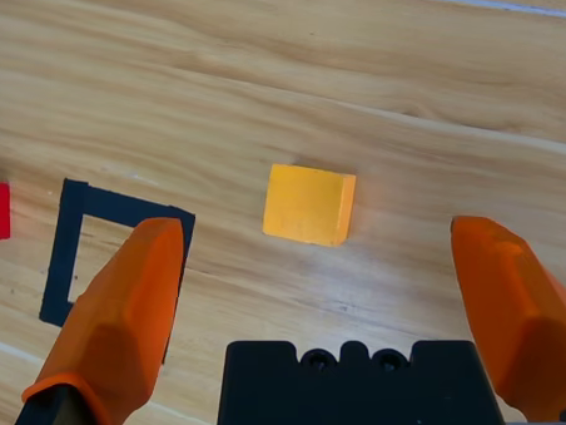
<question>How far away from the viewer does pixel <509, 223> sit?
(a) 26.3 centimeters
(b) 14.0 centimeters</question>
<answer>a</answer>
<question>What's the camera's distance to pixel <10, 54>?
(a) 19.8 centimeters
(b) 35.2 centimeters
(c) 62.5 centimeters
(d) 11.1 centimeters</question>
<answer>b</answer>
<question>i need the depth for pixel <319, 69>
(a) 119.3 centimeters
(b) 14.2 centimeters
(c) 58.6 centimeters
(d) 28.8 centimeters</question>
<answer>d</answer>
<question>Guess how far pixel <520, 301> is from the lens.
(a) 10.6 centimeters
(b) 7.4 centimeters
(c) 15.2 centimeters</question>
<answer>a</answer>
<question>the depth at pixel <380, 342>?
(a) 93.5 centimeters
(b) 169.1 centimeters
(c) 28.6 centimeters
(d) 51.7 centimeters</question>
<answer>c</answer>
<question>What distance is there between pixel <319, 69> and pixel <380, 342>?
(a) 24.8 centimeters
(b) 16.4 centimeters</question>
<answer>b</answer>
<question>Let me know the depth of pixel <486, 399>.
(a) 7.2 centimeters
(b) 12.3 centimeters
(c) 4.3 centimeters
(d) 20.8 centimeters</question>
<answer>a</answer>
